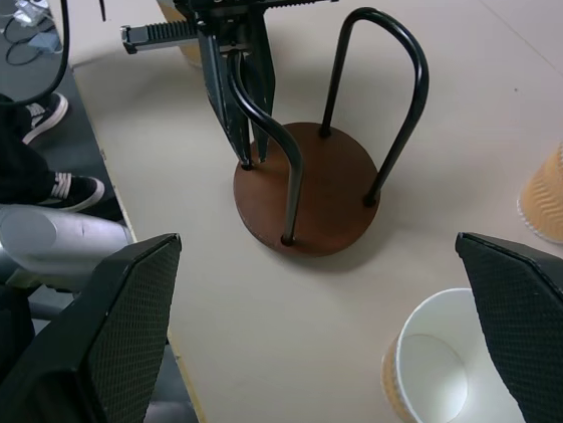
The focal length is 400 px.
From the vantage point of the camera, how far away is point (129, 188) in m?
0.313

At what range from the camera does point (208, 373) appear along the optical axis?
10.31 inches

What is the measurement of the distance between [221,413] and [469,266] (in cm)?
20.9

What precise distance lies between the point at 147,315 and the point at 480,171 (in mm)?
305

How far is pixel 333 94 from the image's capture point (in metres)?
0.278

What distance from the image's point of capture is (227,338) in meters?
0.269

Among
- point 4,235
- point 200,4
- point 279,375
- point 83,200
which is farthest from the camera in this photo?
point 83,200

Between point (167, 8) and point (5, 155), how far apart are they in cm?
84.7

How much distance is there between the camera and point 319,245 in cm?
28.7

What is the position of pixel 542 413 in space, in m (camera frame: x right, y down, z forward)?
(0.047, 0.036, 0.071)

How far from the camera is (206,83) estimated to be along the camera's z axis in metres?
0.215

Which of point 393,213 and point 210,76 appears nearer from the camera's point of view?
point 210,76

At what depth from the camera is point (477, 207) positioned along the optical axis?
0.996ft

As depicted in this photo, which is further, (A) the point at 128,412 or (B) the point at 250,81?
(B) the point at 250,81

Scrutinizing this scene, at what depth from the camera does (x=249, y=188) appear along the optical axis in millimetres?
305

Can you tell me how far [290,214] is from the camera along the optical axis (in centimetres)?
24.8

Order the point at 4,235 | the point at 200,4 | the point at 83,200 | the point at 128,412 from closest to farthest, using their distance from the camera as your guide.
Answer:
the point at 128,412, the point at 200,4, the point at 4,235, the point at 83,200

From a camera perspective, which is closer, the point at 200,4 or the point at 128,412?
the point at 128,412

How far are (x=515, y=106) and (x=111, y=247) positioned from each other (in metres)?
0.449

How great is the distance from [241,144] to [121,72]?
0.191 metres

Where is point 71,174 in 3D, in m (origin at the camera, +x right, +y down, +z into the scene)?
(-0.620, -0.110, 1.159)

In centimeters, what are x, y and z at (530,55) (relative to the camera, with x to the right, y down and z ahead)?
(23.4, -14.6, 36.6)

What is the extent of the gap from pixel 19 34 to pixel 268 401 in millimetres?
1623
